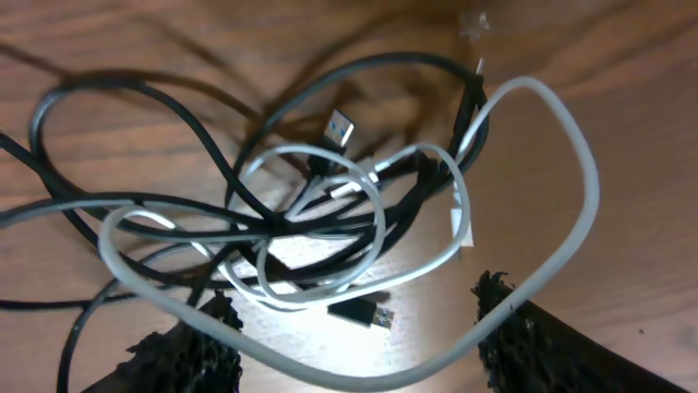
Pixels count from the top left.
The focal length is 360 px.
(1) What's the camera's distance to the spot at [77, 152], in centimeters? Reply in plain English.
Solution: Estimated at 17.7 cm.
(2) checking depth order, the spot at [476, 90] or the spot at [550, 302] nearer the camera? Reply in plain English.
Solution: Closer: the spot at [476, 90]
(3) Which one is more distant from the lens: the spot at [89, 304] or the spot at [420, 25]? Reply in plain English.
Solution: The spot at [89, 304] is the more distant one.
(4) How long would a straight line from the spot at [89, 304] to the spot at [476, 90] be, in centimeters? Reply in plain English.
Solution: About 24.7 cm, straight-line.
